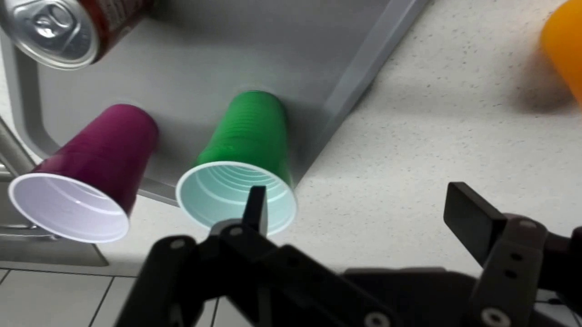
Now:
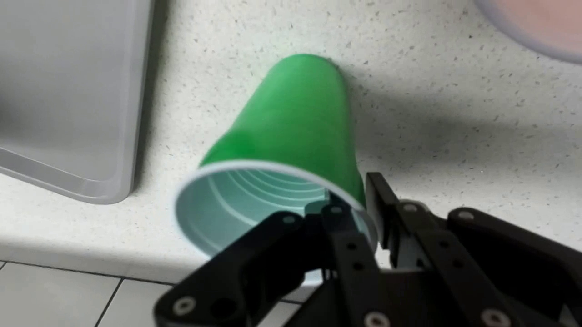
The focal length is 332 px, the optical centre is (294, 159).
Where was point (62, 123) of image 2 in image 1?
hidden
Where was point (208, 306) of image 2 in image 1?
on the gripper
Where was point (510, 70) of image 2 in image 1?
[557, 133]
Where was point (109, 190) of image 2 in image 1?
hidden
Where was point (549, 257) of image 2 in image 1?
on the gripper
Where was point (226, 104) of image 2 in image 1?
[367, 154]
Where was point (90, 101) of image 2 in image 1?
hidden
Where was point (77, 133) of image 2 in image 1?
hidden
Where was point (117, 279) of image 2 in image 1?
hidden
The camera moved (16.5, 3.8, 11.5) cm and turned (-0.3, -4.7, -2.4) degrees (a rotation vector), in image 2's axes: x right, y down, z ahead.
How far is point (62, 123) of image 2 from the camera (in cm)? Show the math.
In image 1: hidden, so can't triangulate
Estimated depth ≈ 28.9 cm
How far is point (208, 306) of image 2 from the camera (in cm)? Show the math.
In image 1: it moves with the camera, so can't triangulate
Estimated depth ≈ 8.2 cm
